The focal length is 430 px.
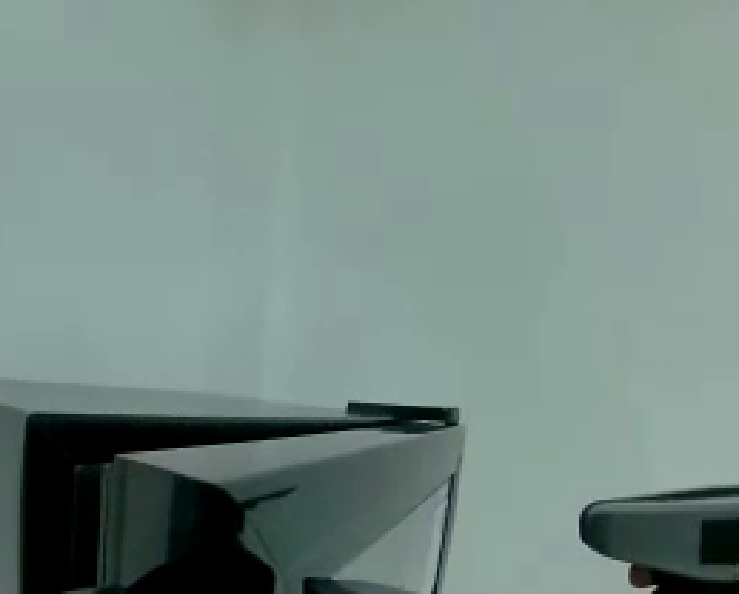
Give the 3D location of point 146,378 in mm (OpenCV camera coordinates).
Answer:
(-349, 127, 614)

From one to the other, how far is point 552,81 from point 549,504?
0.766 meters

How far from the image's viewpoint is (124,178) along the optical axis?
58.5cm

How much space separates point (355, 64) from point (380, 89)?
0.306 ft

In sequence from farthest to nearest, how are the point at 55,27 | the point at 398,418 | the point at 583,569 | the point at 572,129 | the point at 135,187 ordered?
the point at 572,129
the point at 583,569
the point at 135,187
the point at 55,27
the point at 398,418

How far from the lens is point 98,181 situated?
53.4 centimetres

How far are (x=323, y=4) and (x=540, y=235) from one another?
2.358 ft

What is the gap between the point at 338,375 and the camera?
81.9cm

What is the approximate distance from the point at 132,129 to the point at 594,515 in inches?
28.81

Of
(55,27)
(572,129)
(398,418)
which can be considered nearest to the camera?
(398,418)

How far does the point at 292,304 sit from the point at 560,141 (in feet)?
1.949

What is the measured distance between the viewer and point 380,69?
918mm

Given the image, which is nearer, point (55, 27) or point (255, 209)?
point (55, 27)

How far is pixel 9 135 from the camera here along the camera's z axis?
0.390 meters

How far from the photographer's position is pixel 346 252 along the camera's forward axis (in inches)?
33.87

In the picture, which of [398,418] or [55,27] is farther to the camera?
[55,27]

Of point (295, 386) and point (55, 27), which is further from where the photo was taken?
point (295, 386)

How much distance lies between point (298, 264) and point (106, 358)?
43.5 centimetres

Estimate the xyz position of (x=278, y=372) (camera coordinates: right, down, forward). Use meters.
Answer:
(-0.175, 0.149, 0.834)

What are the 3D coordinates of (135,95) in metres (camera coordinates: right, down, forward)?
(-0.353, -0.346, 0.611)

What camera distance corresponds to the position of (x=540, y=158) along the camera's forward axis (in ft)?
2.729

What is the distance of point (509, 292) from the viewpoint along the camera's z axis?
80.1 cm

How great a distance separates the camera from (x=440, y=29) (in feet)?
2.994
